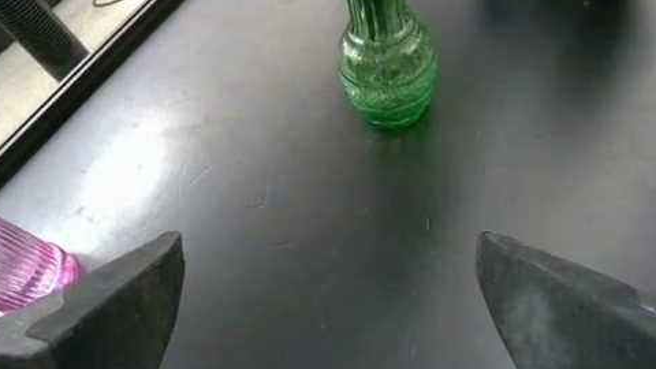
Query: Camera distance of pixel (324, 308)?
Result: Its depth is about 0.297 m.
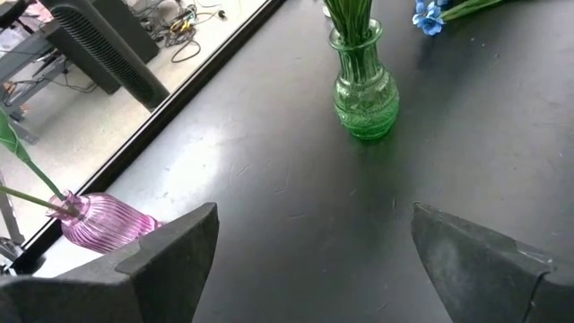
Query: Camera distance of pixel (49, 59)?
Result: Its depth is about 2.515 m.
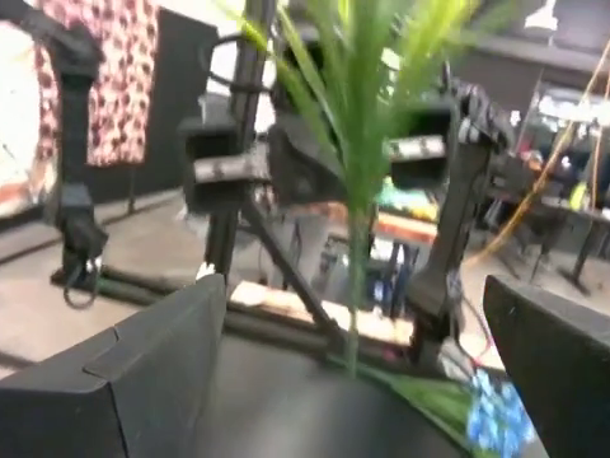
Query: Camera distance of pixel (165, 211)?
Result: Its depth is about 4.001 m.
